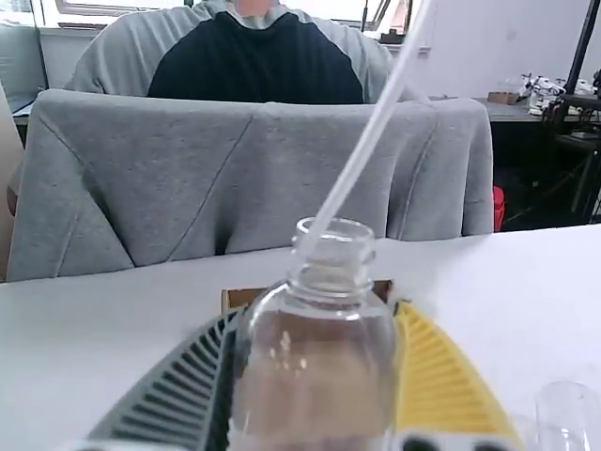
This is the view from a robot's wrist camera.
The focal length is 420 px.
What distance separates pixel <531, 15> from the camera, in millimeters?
Roughly 2179 millimeters from the viewpoint.
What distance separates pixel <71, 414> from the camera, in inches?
It's about 12.2 inches away.
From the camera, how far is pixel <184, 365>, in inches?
Pixel <184, 365> sits about 3.6 inches away.
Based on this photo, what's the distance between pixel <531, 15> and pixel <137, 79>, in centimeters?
I'd say 233.0 centimeters.
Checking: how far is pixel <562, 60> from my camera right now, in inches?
Maybe 88.8 inches.
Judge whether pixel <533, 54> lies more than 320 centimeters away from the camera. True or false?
false
